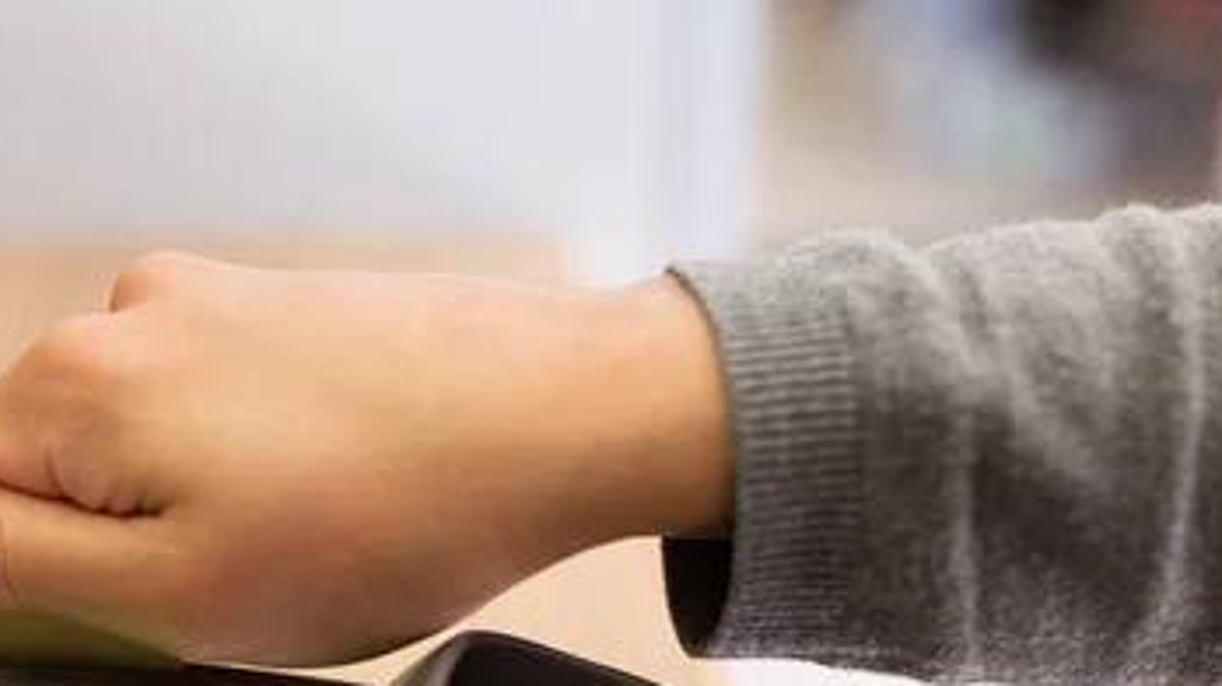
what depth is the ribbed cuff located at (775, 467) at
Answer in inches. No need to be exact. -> around 18 in
